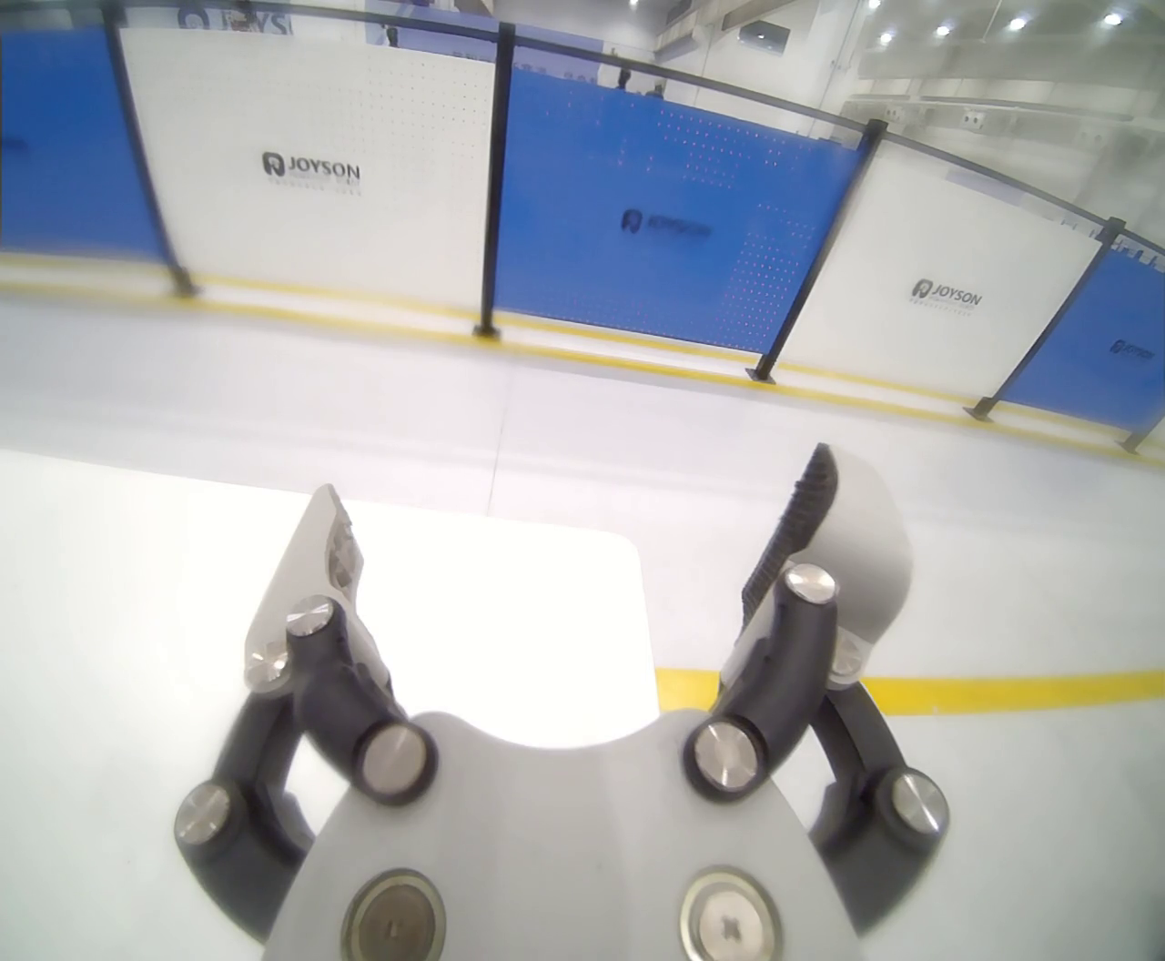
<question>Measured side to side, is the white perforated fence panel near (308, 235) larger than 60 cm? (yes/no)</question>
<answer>Yes.</answer>
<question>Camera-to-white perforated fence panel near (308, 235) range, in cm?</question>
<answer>191</answer>
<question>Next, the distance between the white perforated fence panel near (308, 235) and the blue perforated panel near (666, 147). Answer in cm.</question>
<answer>158</answer>
